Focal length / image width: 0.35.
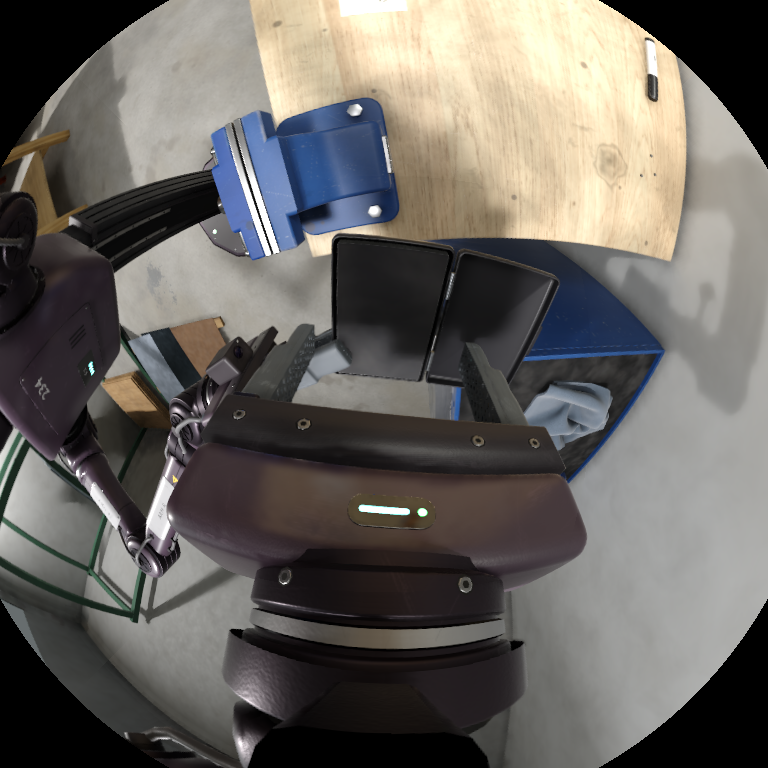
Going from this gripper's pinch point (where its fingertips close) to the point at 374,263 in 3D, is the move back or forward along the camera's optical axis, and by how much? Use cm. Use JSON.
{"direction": "back", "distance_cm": 2.0}

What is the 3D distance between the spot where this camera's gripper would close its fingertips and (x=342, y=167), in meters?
0.195

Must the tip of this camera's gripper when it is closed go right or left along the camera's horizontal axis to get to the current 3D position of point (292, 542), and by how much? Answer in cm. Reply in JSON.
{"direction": "left", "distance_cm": 2.1}

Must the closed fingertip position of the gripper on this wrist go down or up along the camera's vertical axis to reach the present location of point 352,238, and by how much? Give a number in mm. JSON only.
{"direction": "up", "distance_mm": 62}

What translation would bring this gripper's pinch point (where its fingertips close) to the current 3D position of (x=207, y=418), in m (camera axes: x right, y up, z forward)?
(-0.146, -0.051, 0.019)

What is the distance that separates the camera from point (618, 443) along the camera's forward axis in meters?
0.484

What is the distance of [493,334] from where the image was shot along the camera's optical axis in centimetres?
18.1

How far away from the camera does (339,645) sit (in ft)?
0.084

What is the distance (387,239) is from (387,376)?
0.105 meters

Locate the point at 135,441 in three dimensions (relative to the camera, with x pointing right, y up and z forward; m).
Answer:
(-3.325, -0.769, 2.380)

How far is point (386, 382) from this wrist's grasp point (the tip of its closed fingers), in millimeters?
1639

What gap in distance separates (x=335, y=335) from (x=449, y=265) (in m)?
0.094

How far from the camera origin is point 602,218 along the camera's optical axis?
241 mm

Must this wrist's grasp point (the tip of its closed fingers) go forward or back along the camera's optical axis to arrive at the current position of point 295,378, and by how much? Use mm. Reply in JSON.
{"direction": "back", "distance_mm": 33}

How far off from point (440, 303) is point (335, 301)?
0.069 metres

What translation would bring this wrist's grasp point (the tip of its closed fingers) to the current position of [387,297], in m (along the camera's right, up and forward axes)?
(-0.001, 0.030, -0.004)

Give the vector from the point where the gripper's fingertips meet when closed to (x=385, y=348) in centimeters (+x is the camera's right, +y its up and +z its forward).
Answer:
(-0.2, 0.2, 2.5)

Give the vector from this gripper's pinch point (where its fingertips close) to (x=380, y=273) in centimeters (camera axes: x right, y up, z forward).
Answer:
(-0.5, 4.2, -1.5)

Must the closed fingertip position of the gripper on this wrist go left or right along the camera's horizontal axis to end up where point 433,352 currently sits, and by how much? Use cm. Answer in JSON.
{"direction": "right", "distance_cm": 3.3}

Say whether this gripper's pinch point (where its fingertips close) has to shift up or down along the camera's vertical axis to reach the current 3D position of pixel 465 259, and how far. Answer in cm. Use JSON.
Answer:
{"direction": "up", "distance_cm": 5.3}
